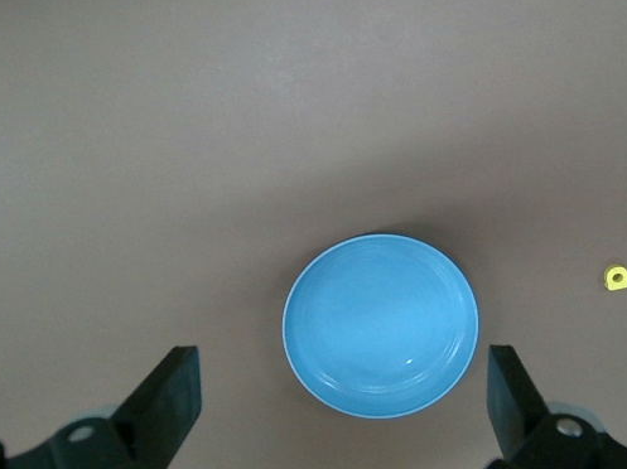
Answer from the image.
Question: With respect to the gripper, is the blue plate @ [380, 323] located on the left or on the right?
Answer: right

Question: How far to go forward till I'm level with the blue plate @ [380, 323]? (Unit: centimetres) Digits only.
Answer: 33.6

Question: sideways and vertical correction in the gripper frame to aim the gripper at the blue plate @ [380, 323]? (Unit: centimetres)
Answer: 1.4 to the right, then 12.6 down

